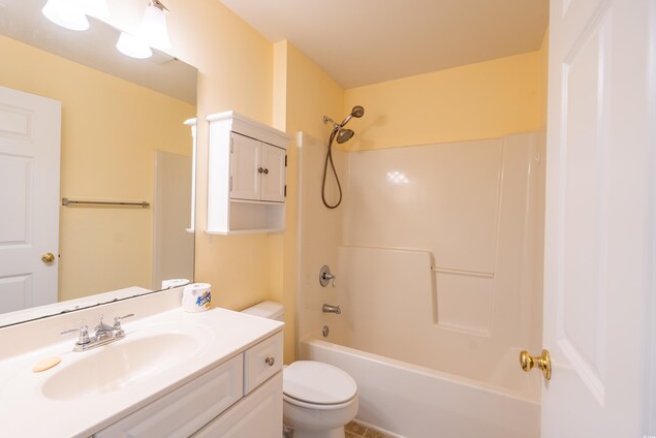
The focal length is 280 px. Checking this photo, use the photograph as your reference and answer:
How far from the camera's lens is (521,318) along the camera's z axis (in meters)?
1.82

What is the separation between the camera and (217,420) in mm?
842

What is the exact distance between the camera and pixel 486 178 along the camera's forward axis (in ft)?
6.56

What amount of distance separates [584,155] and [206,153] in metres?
1.41

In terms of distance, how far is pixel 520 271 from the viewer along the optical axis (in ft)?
6.09

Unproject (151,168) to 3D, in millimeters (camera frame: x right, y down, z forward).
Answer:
(-744, -211, 1190)

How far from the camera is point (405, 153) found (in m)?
2.27

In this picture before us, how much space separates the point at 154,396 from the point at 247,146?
1.10 m

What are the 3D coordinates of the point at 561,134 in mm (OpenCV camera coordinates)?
(535, -193, 650)

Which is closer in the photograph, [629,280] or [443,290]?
[629,280]

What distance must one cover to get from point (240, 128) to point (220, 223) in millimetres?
471

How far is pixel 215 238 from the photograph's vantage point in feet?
4.86

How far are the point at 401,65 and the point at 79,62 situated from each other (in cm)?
191

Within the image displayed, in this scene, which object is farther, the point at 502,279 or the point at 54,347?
the point at 502,279

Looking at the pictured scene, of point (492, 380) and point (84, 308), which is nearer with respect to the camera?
point (84, 308)

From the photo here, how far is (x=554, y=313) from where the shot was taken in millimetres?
662

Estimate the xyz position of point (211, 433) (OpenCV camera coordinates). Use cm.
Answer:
(-34, 62, 82)

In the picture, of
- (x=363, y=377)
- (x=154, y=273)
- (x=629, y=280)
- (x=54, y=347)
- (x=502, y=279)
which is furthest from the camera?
(x=502, y=279)

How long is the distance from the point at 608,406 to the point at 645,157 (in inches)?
13.3

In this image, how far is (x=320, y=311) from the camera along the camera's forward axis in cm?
210

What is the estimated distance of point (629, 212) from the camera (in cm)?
36

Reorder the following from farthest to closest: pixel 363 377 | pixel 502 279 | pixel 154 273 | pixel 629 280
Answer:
pixel 502 279, pixel 363 377, pixel 154 273, pixel 629 280

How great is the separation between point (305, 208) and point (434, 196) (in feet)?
3.28
